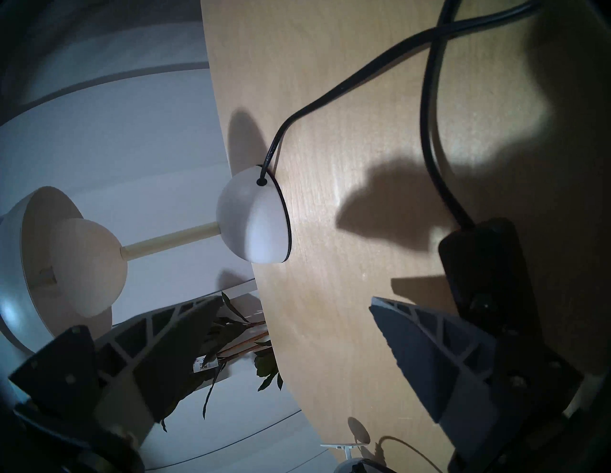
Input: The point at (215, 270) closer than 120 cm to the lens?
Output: no
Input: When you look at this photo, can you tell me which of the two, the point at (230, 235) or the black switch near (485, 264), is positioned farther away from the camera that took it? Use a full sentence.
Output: When the point at (230, 235) and the black switch near (485, 264) are compared by camera distance, the farther is the point at (230, 235).
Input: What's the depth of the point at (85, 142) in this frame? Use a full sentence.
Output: The estimated depth of the point at (85, 142) from the camera is 95.8 cm.
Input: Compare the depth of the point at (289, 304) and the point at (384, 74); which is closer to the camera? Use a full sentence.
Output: Comparing the point at (289, 304) and the point at (384, 74), the smaller distance from the camera belongs to the point at (384, 74).
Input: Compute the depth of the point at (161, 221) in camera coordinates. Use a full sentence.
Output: The camera sees the point at (161, 221) at a depth of 131.3 cm.
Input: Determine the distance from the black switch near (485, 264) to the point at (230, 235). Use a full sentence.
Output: The distance separating the black switch near (485, 264) and the point at (230, 235) is roughly 21.9 cm.
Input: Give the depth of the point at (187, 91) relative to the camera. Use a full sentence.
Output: The picture puts the point at (187, 91) at a depth of 115.0 cm.
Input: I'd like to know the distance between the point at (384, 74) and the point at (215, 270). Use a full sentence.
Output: The real-world distance between the point at (384, 74) and the point at (215, 270) is approximately 155.0 cm.
